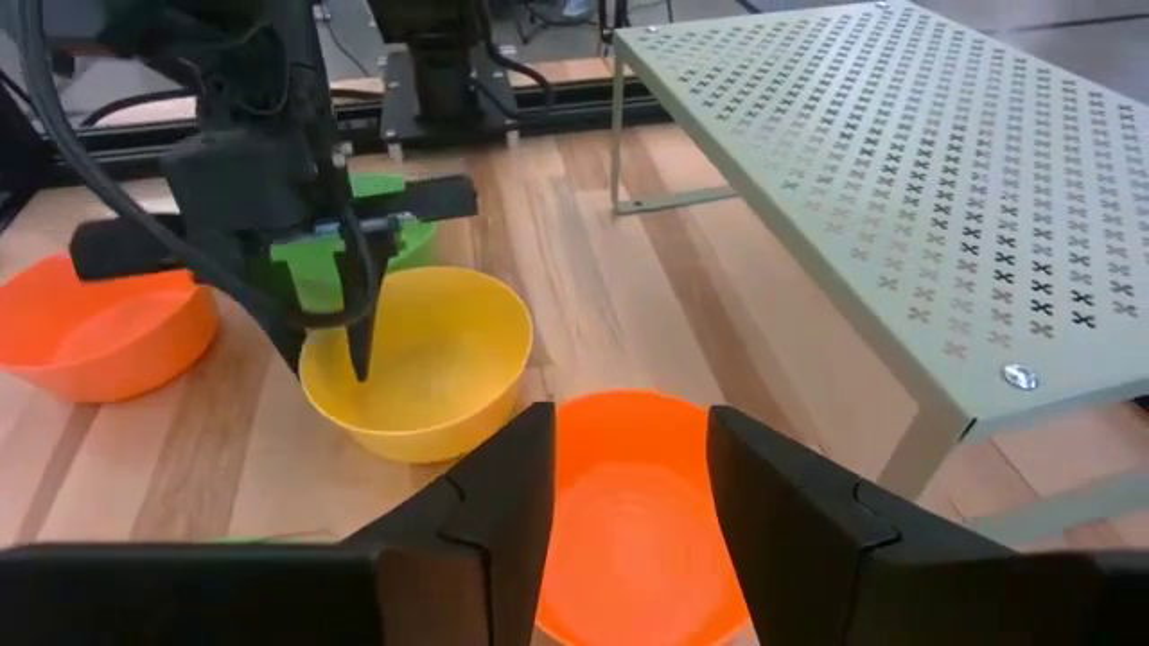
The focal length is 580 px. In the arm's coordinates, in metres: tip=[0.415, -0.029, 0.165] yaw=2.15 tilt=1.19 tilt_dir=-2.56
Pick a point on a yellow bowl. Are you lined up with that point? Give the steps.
Yellow bowl: pixel (437, 397)
Going straight down, the gripper lands: below the picture
Offset right in the picture ~ -0.097 m
Offset up in the picture ~ 0.152 m
Picture right, in the arm's axes = (cos(yaw), sin(yaw)) = (cos(2.15), sin(2.15)) = (-0.547, 0.837)
Picture up, in the arm's axes = (-sin(yaw), cos(yaw)) = (-0.837, -0.547)
Move = offset right * picture right + offset up * picture up = -0.097 * (-0.547, 0.837) + 0.152 * (-0.837, -0.547) = (-0.074, -0.164) m
New position = tip + move = (0.415, -0.029) + (-0.074, -0.164) = (0.341, -0.193) m
Length of the move = sqrt((-0.074)**2 + (-0.164)**2) = 0.180 m
Lined up (within 0.02 m)? 0.180 >= 0.02, so no
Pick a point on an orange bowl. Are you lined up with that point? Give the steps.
Orange bowl: pixel (74, 331)
Going straight down, the gripper lands: below the picture
Offset right in the picture ~ -0.338 m
Offset up in the picture ~ 0.202 m
Picture right, in the arm's axes = (cos(yaw), sin(yaw)) = (cos(2.15), sin(2.15)) = (-0.547, 0.837)
Picture up, in the arm's axes = (-sin(yaw), cos(yaw)) = (-0.837, -0.547)
Move = offset right * picture right + offset up * picture up = -0.338 * (-0.547, 0.837) + 0.202 * (-0.837, -0.547) = (0.016, -0.393) m
New position = tip + move = (0.415, -0.029) + (0.016, -0.393) = (0.431, -0.422) m
Length of the move = sqrt(0.016**2 + (-0.393)**2) = 0.393 m
Lined up (within 0.02 m)? 0.393 >= 0.02, so no
